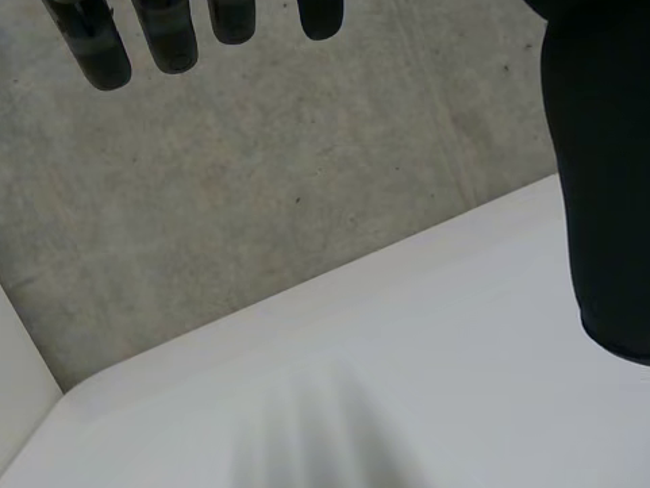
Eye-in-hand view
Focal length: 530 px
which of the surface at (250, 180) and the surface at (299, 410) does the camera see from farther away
The surface at (250, 180) is farther.
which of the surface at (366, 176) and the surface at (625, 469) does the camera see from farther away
The surface at (366, 176) is farther.
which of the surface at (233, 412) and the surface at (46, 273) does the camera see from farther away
The surface at (46, 273) is farther.
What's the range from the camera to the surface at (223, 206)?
I'd say 64.5 centimetres.
